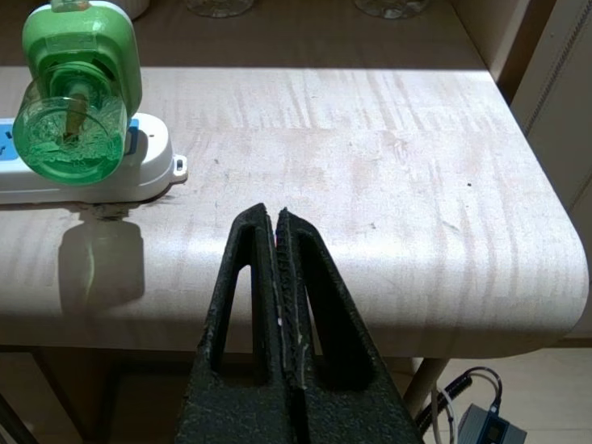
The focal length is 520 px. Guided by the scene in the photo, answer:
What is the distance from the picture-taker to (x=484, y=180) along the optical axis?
332mm

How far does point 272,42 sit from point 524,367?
0.918 meters

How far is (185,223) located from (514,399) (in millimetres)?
947

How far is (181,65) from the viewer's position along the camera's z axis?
0.414 metres

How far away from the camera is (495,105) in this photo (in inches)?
15.02

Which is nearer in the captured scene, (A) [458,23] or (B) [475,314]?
(B) [475,314]

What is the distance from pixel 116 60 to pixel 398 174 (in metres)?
0.181

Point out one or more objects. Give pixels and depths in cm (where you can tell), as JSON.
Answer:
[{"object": "pale table", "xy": [355, 197], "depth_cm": 31.9}, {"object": "power strip", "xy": [19, 162]}]

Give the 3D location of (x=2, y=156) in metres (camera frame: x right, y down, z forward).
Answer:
(-0.171, -0.039, 0.287)

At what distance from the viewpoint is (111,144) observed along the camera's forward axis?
22.8 centimetres

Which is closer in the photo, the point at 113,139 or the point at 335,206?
the point at 113,139

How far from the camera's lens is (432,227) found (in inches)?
12.21

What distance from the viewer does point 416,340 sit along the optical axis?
31.2 centimetres

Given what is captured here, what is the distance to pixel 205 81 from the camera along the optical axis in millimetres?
397

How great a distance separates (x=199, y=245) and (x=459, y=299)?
0.483ft

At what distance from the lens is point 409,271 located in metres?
0.297

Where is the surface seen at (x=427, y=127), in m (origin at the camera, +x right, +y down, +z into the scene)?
(0.086, -0.062, 0.363)

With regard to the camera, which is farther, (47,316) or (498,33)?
(498,33)
